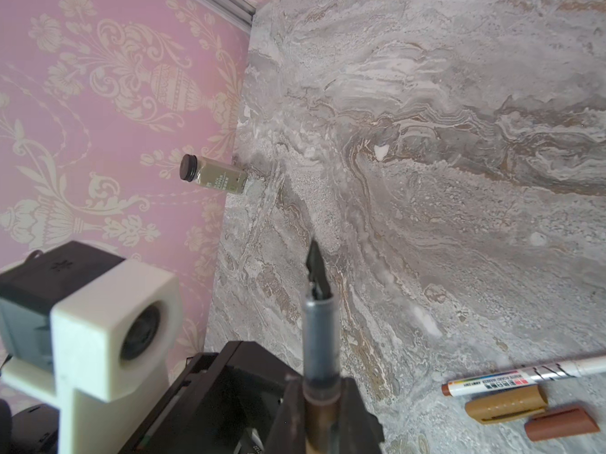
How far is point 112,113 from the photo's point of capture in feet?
1.851

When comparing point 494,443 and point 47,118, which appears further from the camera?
point 47,118

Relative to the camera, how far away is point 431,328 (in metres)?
0.276

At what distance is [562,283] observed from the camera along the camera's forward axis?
20.7cm

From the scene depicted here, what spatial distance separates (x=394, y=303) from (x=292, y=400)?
248 millimetres

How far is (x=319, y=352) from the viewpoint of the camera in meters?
0.080

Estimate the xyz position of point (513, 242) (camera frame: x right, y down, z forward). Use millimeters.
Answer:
(170, 11, 233)

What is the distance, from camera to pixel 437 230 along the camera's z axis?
0.283 metres

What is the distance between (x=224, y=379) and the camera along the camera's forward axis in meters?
0.160

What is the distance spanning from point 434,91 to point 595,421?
0.280 meters

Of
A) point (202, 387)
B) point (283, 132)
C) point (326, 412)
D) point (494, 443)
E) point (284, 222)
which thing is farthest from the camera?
point (283, 132)

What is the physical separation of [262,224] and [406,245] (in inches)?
10.78

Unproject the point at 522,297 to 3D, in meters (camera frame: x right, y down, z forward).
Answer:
(0.170, 0.051, 0.225)

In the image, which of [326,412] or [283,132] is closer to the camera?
[326,412]

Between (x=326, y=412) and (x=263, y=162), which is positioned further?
(x=263, y=162)

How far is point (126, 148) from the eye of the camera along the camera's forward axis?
0.582 metres

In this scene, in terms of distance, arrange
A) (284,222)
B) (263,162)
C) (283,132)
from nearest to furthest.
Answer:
1. (284,222)
2. (283,132)
3. (263,162)

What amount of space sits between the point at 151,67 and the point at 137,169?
18.4cm

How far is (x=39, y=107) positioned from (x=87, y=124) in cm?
6.1

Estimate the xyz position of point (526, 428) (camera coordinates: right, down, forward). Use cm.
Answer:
(15.9, 13.4, 20.6)

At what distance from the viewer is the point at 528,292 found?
0.222 m

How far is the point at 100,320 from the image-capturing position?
0.090m

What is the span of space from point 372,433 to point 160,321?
0.080 m
